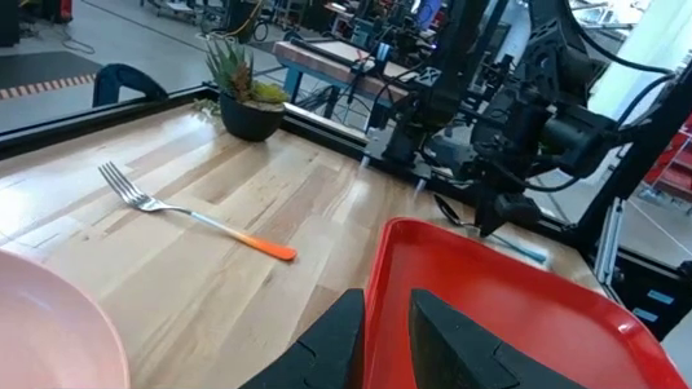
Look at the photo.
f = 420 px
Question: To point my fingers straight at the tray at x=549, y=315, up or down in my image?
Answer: down

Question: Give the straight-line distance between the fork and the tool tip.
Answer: 382 mm

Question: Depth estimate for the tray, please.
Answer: 482 mm

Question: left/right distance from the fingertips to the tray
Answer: right by 216 mm

